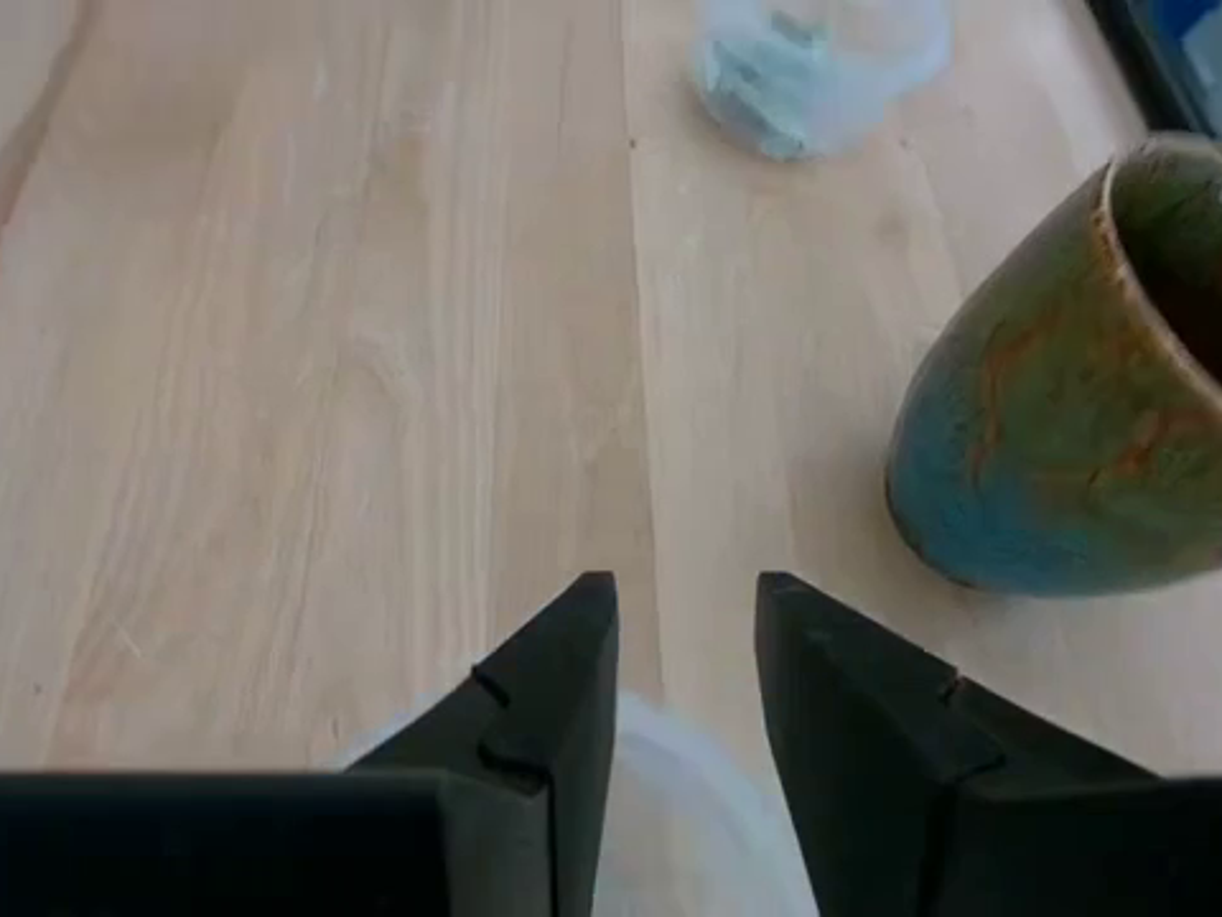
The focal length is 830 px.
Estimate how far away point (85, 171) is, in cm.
24.1
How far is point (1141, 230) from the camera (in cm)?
22.3
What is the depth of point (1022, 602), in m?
0.27
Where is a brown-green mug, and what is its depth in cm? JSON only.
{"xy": [1154, 419], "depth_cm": 17.1}
